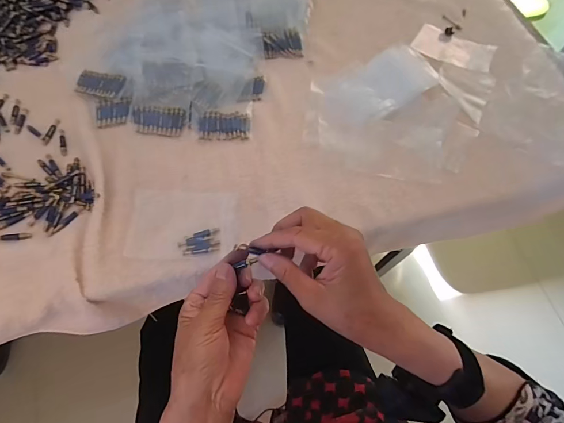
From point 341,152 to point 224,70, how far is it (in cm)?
19.7

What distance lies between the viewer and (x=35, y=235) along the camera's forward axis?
38.5 cm

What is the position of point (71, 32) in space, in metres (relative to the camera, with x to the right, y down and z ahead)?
(-0.323, -0.275, 0.533)

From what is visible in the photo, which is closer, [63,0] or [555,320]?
[63,0]

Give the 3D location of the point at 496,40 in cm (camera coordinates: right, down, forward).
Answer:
(34.4, -27.4, 55.7)

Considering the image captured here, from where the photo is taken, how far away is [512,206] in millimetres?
448

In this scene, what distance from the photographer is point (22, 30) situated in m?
0.515

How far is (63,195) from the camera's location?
0.401 meters

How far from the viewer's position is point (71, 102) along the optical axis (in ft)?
1.529

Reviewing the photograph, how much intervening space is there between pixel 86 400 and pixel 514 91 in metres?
1.309

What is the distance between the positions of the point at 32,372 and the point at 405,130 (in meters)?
1.185

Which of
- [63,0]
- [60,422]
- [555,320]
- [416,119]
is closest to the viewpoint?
[416,119]

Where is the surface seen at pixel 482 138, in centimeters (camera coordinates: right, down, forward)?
(26.8, -9.7, 46.5)

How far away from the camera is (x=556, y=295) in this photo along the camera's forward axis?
1.206 metres

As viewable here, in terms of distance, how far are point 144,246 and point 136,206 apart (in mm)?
50

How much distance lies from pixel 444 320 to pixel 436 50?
0.889 m

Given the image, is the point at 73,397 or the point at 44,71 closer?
the point at 44,71

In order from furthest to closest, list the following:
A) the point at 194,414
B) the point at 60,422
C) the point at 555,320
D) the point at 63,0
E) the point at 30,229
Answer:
the point at 555,320 > the point at 60,422 > the point at 63,0 > the point at 30,229 > the point at 194,414

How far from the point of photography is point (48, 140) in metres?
0.441

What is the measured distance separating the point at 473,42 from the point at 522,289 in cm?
102.0

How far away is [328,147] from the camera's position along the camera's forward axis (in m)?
0.453

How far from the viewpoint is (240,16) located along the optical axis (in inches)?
20.49

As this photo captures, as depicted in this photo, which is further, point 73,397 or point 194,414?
point 73,397
